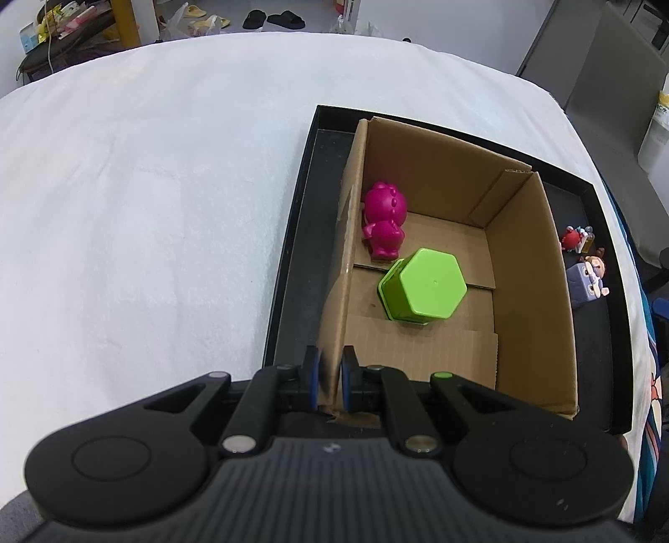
> Along the viewing direction, how far away is point column 549, row 302?
About 17.6 centimetres from the camera.
> How far apart are the cardboard box seen at column 531, row 301 and point column 447, row 49 in real space, point to point?
Approximately 153.8 centimetres.
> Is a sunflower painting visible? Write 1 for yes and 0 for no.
0
